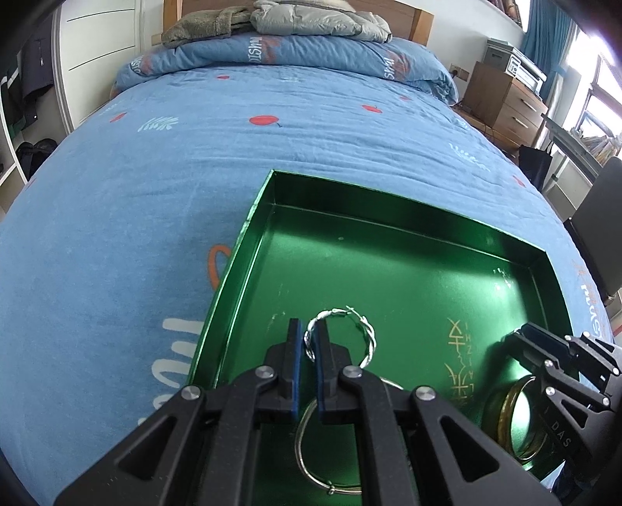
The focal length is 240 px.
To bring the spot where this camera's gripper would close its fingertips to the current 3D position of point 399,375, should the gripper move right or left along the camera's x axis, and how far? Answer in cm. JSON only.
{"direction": "right", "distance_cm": 5.4}

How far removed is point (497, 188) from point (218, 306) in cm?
45.0

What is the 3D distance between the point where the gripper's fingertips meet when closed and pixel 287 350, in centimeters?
3.9

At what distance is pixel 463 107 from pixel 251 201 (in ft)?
5.703

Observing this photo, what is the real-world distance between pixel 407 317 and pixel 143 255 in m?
0.192

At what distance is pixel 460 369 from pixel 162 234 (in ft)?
0.779

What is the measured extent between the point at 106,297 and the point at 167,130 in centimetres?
27.4

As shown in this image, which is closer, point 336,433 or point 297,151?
point 336,433

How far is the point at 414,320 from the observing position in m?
0.144

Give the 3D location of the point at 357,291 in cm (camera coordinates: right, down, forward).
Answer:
(3.2, 1.9, 15.2)

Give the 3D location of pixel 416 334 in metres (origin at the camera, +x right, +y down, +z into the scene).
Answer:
(0.070, 0.046, 0.137)

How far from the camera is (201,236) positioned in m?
0.164

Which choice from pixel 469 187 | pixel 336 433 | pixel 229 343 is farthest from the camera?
pixel 469 187

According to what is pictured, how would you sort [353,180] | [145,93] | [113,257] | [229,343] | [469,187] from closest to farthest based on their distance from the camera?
[229,343], [113,257], [353,180], [469,187], [145,93]

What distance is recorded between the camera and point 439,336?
0.452 feet

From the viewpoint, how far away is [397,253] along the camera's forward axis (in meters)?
0.175

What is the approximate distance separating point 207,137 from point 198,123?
67 mm

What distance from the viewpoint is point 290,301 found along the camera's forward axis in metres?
0.143

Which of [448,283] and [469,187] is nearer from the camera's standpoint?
[448,283]

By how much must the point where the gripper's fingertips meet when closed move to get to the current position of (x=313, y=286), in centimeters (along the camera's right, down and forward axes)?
(0.4, -2.0, 2.0)

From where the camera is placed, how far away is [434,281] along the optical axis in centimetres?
16.4

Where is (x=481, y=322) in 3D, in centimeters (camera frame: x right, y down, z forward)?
(13.6, 4.7, 14.6)

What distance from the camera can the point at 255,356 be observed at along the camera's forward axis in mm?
120

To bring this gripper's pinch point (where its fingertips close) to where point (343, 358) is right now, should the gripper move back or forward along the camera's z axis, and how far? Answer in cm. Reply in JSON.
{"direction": "back", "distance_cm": 4.3}

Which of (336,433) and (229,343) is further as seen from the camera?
(229,343)

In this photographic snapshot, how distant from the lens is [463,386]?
0.117 m

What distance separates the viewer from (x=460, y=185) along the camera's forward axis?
0.903 feet
